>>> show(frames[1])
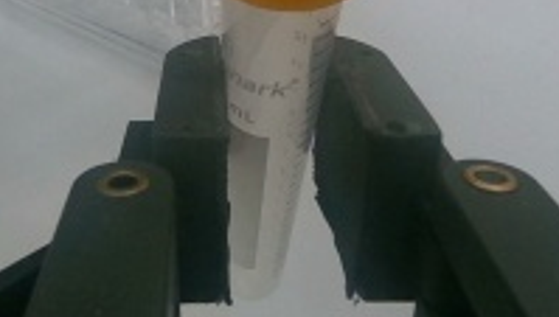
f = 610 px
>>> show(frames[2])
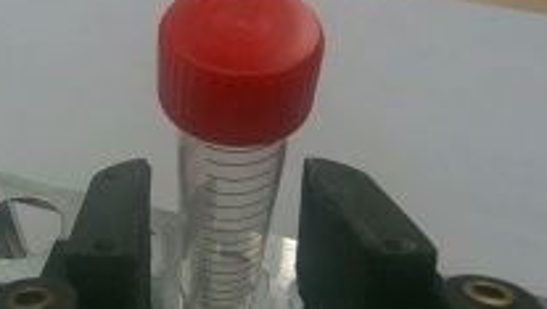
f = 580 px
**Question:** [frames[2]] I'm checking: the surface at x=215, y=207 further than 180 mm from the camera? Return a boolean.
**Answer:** false

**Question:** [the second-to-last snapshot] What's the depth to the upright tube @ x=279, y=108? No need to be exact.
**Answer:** About 87 mm.

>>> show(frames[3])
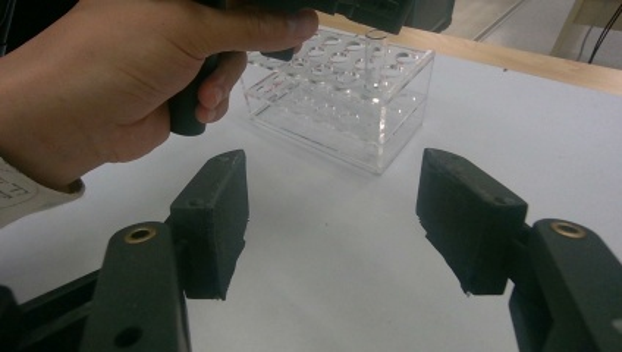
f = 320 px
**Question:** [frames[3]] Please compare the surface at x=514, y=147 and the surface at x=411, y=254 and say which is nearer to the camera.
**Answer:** That's the surface at x=411, y=254.

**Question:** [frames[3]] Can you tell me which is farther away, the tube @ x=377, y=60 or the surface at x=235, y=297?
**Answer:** My answer is the tube @ x=377, y=60.

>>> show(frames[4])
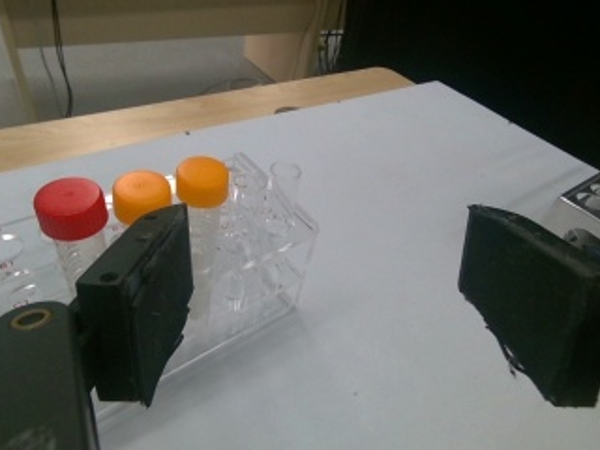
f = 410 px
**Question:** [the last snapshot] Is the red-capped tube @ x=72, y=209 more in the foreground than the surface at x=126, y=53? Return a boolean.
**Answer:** true

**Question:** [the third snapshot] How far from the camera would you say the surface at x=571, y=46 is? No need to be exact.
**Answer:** Somewhere near 1237 mm.

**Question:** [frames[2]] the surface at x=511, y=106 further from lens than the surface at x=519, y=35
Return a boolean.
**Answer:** false

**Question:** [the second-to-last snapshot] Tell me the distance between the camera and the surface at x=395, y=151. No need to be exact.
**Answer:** Maybe 272 mm.

